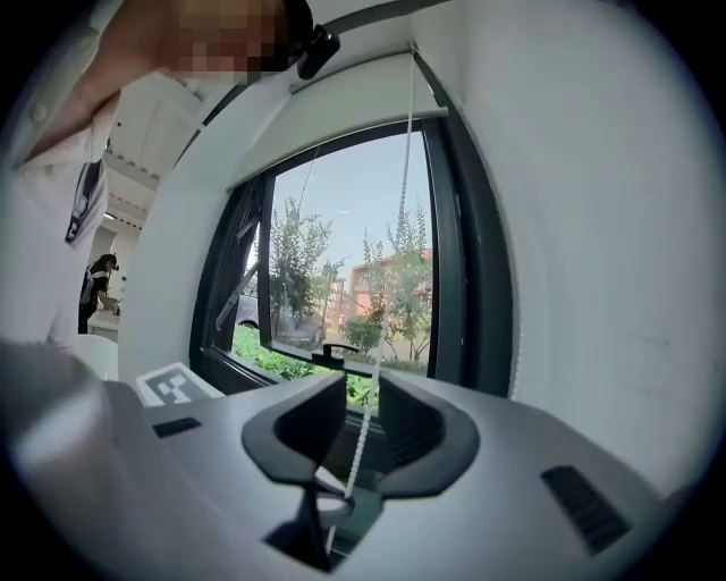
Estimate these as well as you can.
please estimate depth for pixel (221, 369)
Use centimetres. 37.6
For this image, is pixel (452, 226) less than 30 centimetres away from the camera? yes
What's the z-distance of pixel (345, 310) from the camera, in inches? 20.3
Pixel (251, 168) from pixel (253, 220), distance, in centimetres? 20.5
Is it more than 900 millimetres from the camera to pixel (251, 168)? no
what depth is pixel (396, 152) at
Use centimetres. 45.3
